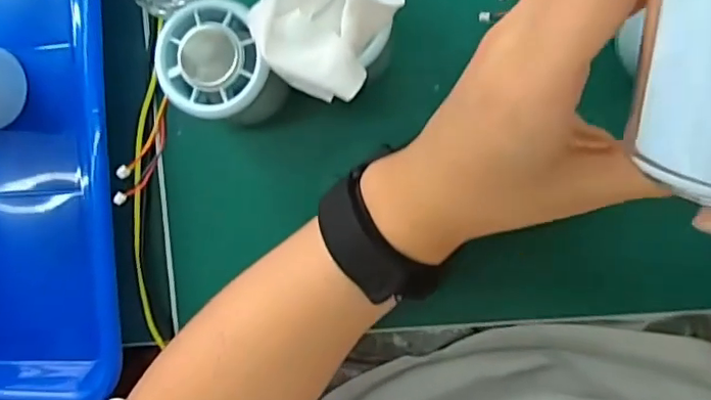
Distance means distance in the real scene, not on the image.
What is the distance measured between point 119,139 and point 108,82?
0.03m

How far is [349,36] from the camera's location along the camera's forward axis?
250mm

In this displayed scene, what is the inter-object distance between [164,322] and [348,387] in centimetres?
16.9

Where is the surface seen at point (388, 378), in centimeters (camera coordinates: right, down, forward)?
(2.5, 13.5, 44.3)

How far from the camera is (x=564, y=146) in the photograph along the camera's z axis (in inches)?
7.07

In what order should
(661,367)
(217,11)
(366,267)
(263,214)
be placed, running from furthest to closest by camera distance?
1. (661,367)
2. (263,214)
3. (217,11)
4. (366,267)

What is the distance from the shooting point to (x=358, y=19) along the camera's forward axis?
0.24 meters

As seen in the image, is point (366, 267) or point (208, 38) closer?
point (366, 267)

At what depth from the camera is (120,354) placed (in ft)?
1.04

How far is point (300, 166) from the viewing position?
335 mm

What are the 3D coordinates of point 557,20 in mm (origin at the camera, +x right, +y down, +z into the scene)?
(55, -49, 159)

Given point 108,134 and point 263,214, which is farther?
point 263,214

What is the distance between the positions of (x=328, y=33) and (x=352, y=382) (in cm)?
29.3

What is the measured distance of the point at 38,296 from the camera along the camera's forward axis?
1.700 ft

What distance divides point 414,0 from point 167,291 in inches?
8.83

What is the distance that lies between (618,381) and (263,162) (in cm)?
27.8

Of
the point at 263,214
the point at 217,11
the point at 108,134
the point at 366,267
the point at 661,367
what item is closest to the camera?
the point at 366,267

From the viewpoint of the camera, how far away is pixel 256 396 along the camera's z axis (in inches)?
11.49

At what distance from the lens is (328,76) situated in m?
0.25

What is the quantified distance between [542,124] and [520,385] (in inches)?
10.69

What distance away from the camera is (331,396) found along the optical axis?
0.46 meters

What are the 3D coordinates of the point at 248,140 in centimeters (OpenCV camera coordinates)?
(-6.2, -3.4, 33.0)

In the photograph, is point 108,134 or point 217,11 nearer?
point 217,11
